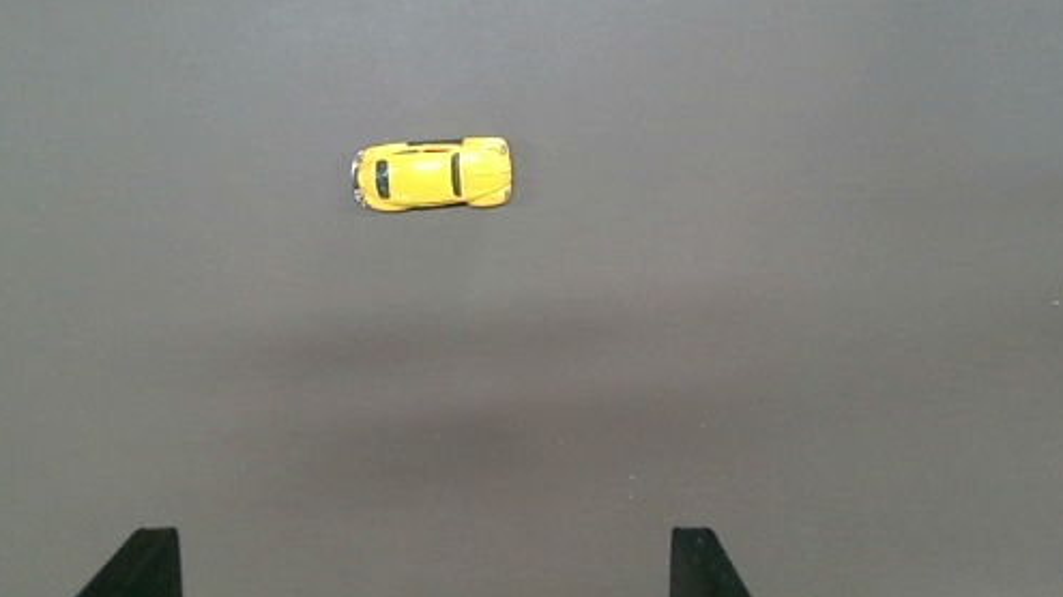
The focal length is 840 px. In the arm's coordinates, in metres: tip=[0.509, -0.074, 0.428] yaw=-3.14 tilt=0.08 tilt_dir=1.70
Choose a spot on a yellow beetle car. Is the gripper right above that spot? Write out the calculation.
Yellow beetle car: at (439, 172)
Going straight down, the gripper lands at: (461, 218)
Error right in the image ≈ -0.014 m
Error up in the image ≈ 0.036 m
Image right, in the arm's axes = (cos(yaw), sin(yaw)) = (cos(-3.14), sin(-3.14)) = (-1.000, -0.002)
Image up, in the arm's axes = (-sin(yaw), cos(yaw)) = (0.002, -1.000)
Move = error right × image right + error up × image up = -0.014 × (-1.000, -0.002) + 0.036 × (0.002, -1.000) = (0.014, -0.036) m
Target = tip + move = (0.509, -0.074) + (0.014, -0.036) = (0.523, -0.110) m
Distance to move = √(0.014² + (-0.036)²) = 0.039 m
Lined up (within 0.02 m)? 0.039 ≥ 0.02, so no
